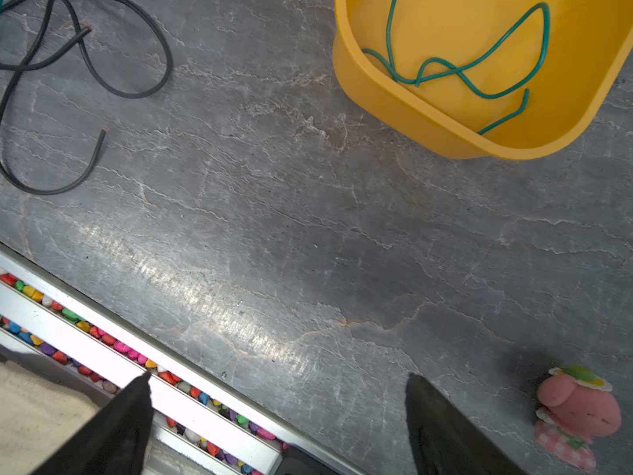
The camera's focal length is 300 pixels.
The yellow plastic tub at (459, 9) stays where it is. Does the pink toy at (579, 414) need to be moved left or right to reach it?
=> left
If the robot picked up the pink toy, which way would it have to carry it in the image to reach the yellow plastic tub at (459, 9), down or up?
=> up
